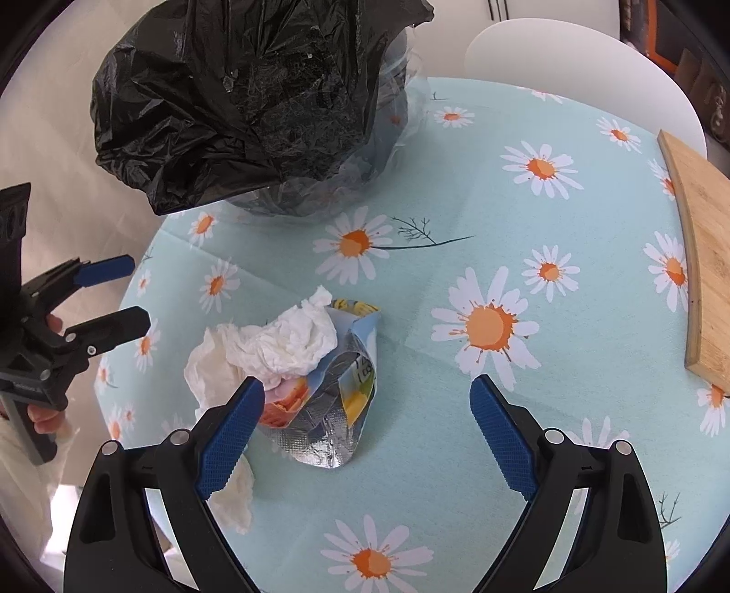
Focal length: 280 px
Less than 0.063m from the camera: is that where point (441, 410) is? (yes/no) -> No
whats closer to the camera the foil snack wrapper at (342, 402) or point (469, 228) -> foil snack wrapper at (342, 402)
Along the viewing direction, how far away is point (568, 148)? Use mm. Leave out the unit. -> 162
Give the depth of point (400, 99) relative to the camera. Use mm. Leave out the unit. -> 159
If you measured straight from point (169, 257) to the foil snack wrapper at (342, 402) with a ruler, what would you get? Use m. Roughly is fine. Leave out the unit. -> 0.30
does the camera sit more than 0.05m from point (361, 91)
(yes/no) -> Yes
